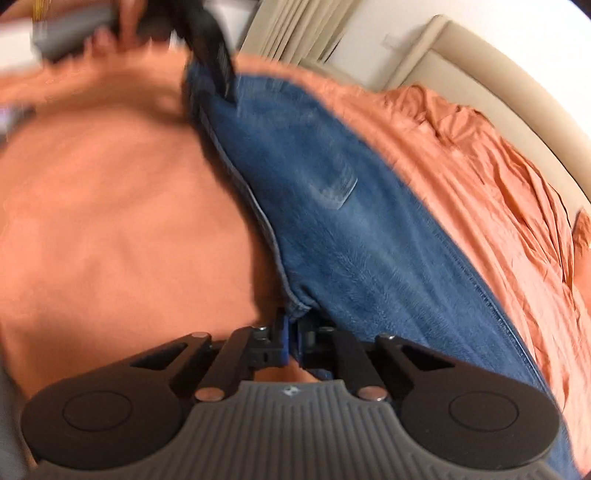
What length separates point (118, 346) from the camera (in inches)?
4.14

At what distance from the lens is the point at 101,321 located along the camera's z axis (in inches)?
4.22

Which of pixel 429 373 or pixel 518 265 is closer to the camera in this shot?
pixel 429 373

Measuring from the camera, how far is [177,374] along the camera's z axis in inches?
2.39

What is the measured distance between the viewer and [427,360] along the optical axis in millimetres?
71

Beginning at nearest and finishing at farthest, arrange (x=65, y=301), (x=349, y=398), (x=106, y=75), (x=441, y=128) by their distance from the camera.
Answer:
(x=349, y=398)
(x=65, y=301)
(x=106, y=75)
(x=441, y=128)

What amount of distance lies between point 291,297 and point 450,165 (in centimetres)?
56.9

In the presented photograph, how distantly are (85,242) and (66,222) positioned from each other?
0.021 metres

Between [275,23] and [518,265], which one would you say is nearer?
[518,265]

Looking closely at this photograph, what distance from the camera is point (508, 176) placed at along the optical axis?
648 millimetres

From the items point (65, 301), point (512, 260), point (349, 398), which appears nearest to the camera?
point (349, 398)

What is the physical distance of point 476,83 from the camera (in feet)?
2.841

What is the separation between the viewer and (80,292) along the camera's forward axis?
109 millimetres

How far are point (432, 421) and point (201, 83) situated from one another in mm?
297

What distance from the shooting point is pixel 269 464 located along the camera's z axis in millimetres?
36

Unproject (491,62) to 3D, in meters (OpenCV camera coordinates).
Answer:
(0.876, -0.853, 0.784)

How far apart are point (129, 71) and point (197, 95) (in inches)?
5.71

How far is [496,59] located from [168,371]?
1471mm

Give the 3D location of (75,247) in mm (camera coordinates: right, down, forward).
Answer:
(-126, -2, 119)

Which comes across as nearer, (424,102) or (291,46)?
(424,102)

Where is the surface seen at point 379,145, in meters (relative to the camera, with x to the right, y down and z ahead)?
(0.121, -0.155, 0.373)

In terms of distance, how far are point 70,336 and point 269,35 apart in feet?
4.481

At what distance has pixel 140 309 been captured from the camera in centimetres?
12.1
